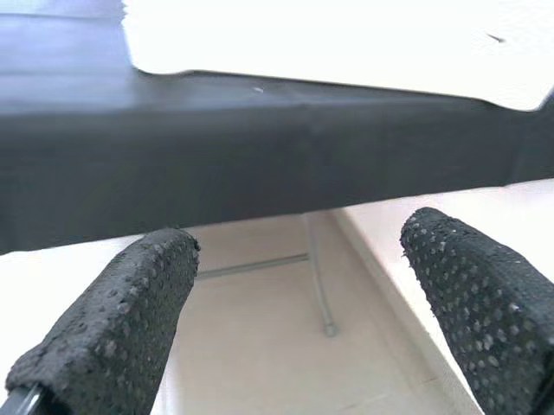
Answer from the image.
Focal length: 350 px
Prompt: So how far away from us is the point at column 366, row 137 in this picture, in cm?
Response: 23.2 cm

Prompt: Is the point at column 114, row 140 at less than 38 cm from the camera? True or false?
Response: true

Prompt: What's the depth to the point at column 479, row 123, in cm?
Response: 25.8 cm

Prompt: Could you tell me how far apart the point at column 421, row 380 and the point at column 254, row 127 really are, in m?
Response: 0.845 m

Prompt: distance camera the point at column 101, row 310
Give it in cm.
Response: 6.0 cm

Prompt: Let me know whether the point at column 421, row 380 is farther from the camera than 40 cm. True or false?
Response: true

